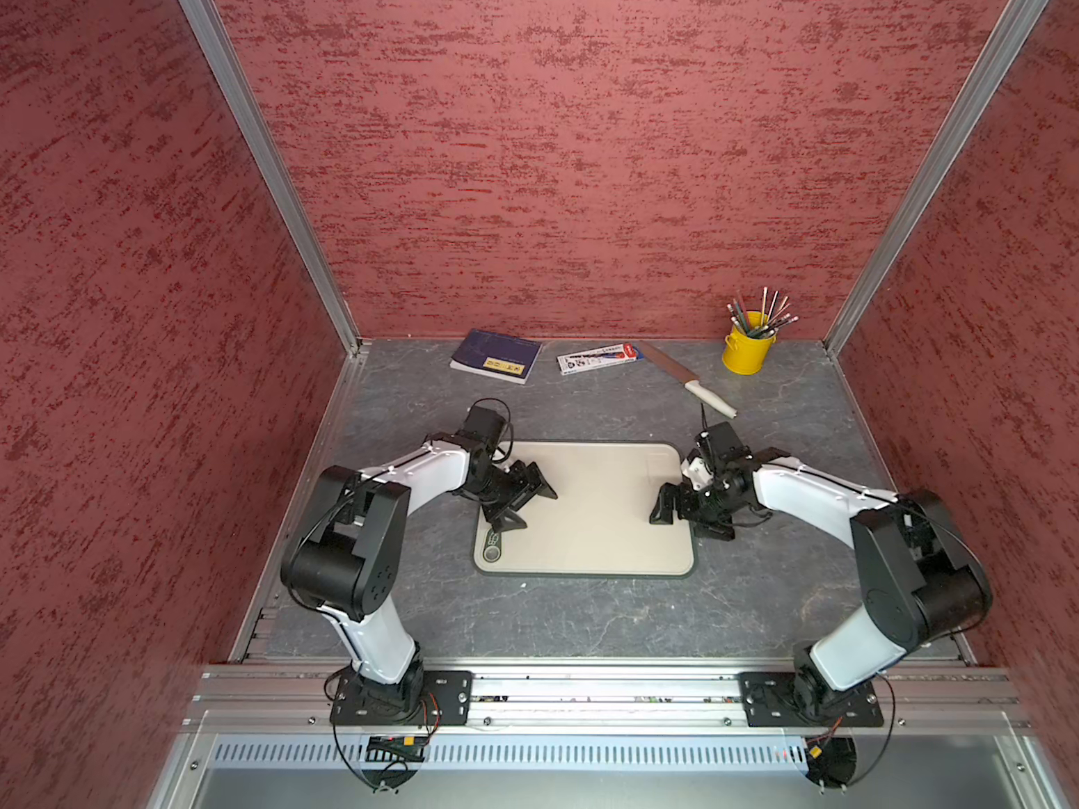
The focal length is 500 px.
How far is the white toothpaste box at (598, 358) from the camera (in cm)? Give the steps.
Real size: about 20.5 cm
Opposite edges: (557, 366), (639, 349)
Size in pixels = sqrt((639 - 557)^2 + (366 - 349)^2) = 84 px
Distance = focal length * real size / size in pixels = 500 * 20.5 / 84 = 122.0 cm
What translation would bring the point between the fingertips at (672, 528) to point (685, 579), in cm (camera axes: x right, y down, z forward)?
1.5, 7.7, -4.0
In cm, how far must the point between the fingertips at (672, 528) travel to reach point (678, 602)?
12.4
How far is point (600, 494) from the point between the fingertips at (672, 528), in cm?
14.7
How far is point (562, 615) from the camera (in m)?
0.835
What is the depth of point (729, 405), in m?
1.095
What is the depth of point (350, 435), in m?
1.068
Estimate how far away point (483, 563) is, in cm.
88.1
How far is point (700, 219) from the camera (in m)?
1.012
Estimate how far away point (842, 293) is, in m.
1.165
